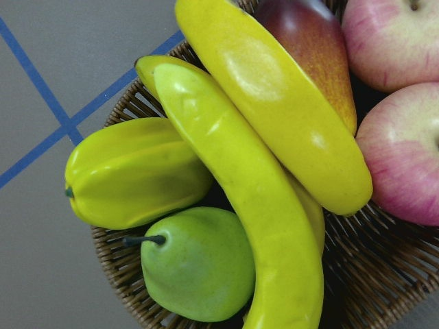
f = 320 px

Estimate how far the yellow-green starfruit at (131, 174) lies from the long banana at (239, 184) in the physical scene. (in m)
0.062 m.
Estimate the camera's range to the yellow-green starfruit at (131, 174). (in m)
0.180 m.
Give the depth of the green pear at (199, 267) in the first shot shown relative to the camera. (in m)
0.167 m.
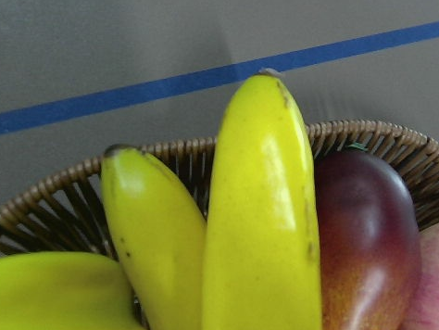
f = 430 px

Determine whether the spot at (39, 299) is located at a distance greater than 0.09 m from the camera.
Yes.
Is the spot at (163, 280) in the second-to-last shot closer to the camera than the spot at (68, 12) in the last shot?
Yes.
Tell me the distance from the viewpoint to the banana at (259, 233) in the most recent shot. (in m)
0.123 m.
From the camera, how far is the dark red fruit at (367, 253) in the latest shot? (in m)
0.174 m.
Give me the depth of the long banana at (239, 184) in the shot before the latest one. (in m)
0.168 m.
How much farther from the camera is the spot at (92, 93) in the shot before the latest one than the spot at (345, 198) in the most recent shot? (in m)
0.112 m.
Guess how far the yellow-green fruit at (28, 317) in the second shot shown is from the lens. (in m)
0.140 m.
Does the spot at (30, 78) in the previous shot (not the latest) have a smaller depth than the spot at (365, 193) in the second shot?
No.
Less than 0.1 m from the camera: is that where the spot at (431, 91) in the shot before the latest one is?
No.
